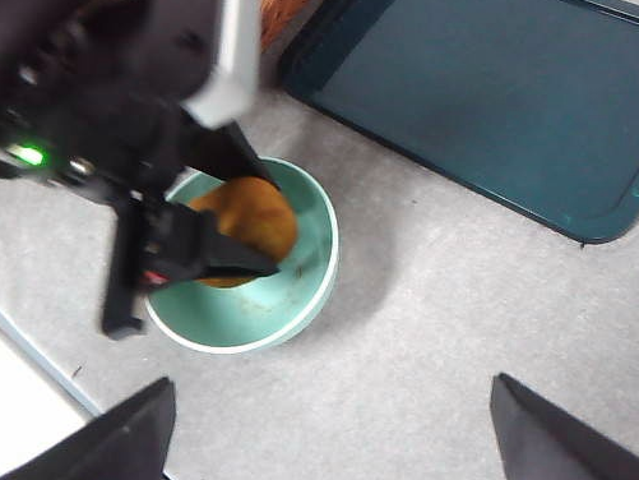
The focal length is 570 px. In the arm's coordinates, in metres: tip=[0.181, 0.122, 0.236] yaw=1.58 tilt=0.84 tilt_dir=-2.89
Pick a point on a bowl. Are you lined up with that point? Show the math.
Bowl: pixel (311, 271)
Going straight down, the gripper lands at: (435, 474)
Offset right in the picture ~ -0.066 m
Offset up in the picture ~ 0.119 m
Picture right, in the arm's axes = (cos(yaw), sin(yaw)) = (cos(1.58), sin(1.58)) = (-0.009, 1.000)
Picture up, in the arm's axes = (-sin(yaw), cos(yaw)) = (-1.000, -0.009)
Move = offset right * picture right + offset up * picture up = -0.066 * (-0.009, 1.000) + 0.119 * (-1.000, -0.009) = (-0.118, -0.067) m
New position = tip + move = (0.181, 0.122) + (-0.118, -0.067) = (0.063, 0.055) m
Distance to move = sqrt((-0.118)**2 + (-0.067)**2) = 0.136 m
Lined up (within 0.02 m)? 0.136 >= 0.02, so no
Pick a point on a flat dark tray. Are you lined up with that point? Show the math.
Flat dark tray: pixel (514, 78)
Going straight down, the gripper lands at: (435, 474)
Offset right in the picture ~ 0.071 m
Offset up in the picture ~ 0.246 m
Picture right, in the arm's axes = (cos(yaw), sin(yaw)) = (cos(1.58), sin(1.58)) = (-0.009, 1.000)
Picture up, in the arm's axes = (-sin(yaw), cos(yaw)) = (-1.000, -0.009)
Move = offset right * picture right + offset up * picture up = 0.071 * (-0.009, 1.000) + 0.246 * (-1.000, -0.009) = (-0.247, 0.069) m
New position = tip + move = (0.181, 0.122) + (-0.247, 0.069) = (-0.066, 0.191) m
Distance to move = sqrt((-0.247)**2 + 0.069**2) = 0.256 m
Lined up (within 0.02 m)? 0.256 >= 0.02, so no
